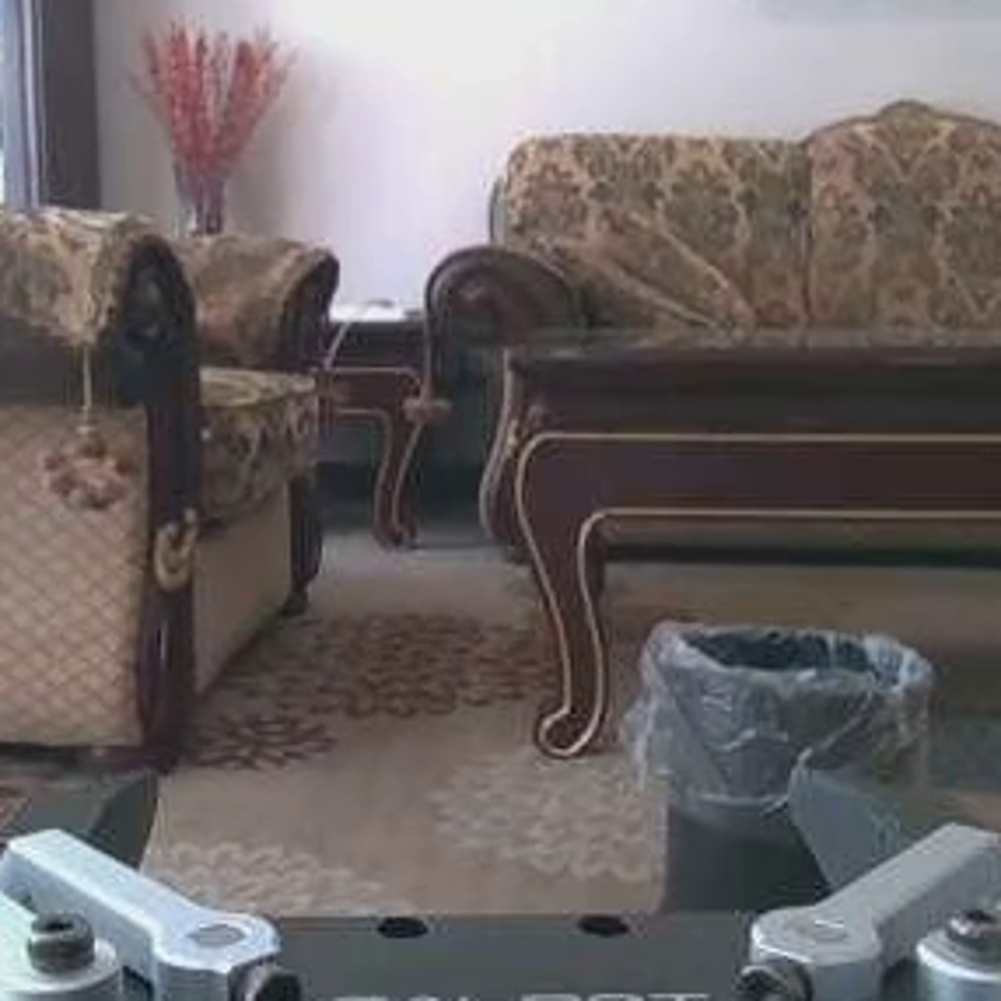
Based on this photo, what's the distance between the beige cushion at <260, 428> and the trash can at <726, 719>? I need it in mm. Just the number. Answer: 914
